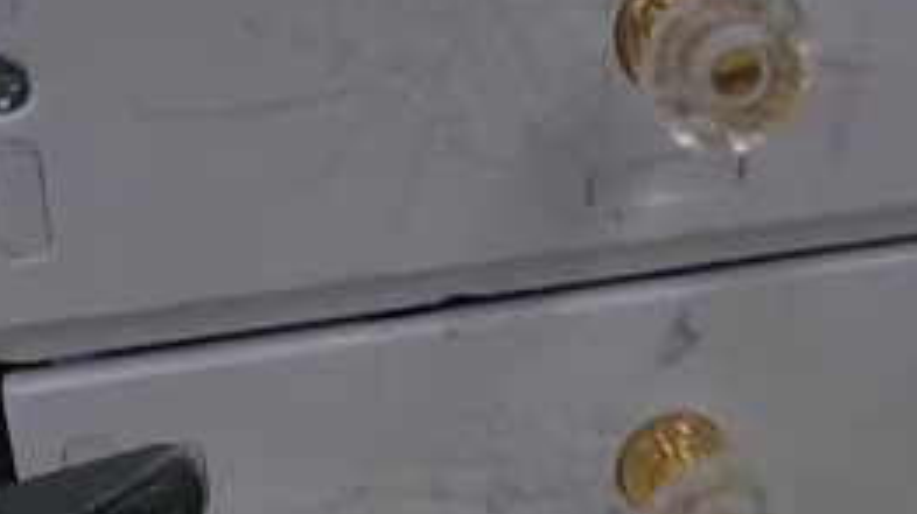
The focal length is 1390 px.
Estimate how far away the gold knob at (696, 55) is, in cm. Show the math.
Real size ≈ 2.0 cm
Opposite edges: (616, 29), (802, 91)
Size in pixels = √((802 − 616)² + (91 − 29)²) = 196 px
Distance = focal length × real size ÷ size in pixels = 1390 × 2.0 ÷ 196 = 14.2 cm
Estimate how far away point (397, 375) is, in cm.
14.9
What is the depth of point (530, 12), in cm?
13.8
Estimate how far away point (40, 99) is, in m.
0.125
